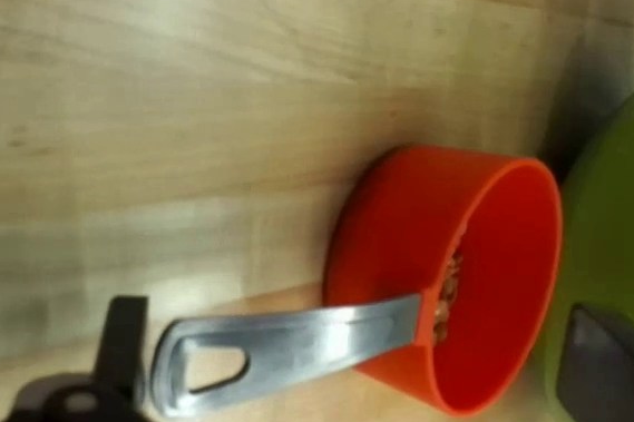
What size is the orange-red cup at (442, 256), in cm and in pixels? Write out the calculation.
True size ≈ 6.6 cm
Endpoints: (416, 397), (463, 151)
Size in pixels = √((463 − 416)² + (397 − 151)²) = 250 px
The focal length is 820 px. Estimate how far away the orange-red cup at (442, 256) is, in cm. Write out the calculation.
Depth = focal length × true size ÷ size in pixels = 820 × 6.6 ÷ 250 = 21.6 cm
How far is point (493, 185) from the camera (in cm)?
20.2
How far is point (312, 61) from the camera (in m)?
0.198
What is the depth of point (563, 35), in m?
0.292
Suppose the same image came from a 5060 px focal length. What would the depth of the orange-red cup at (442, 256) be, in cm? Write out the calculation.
Depth = focal length × true size ÷ size in pixels = 5060 × 6.6 ÷ 250 = 133.6 cm
